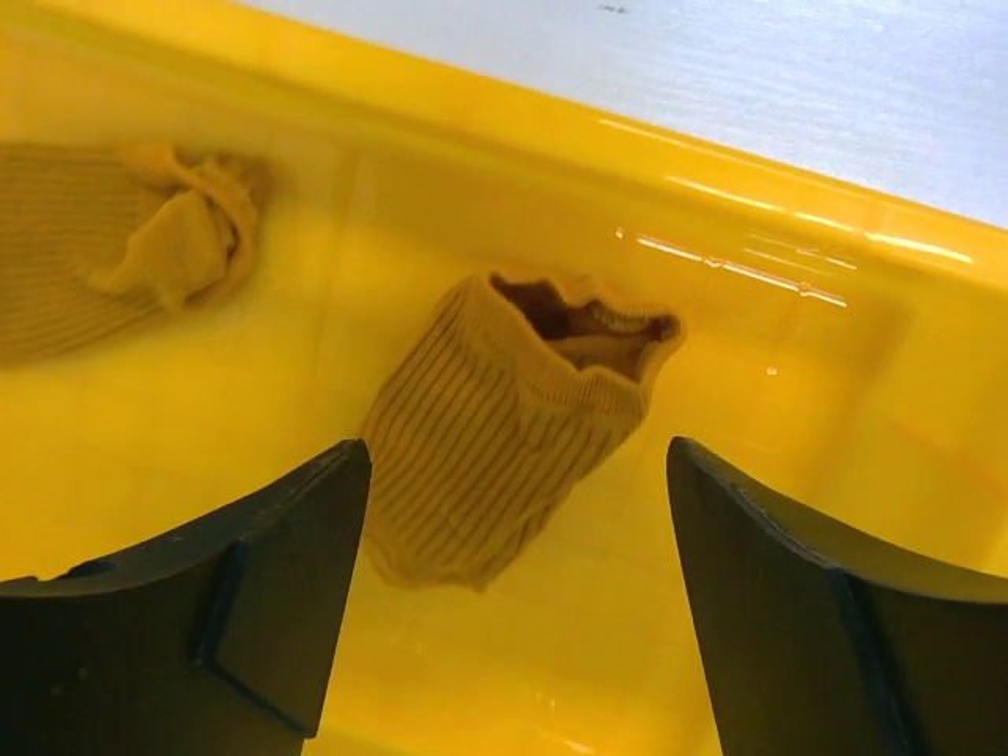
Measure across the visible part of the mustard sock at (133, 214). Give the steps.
Real size ≈ 5.7 cm
Endpoints: (133, 144), (133, 328)
Size in pixels = 328 - 144 = 184 px
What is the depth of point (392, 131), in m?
0.180
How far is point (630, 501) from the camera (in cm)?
20.5
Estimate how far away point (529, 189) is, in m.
0.181
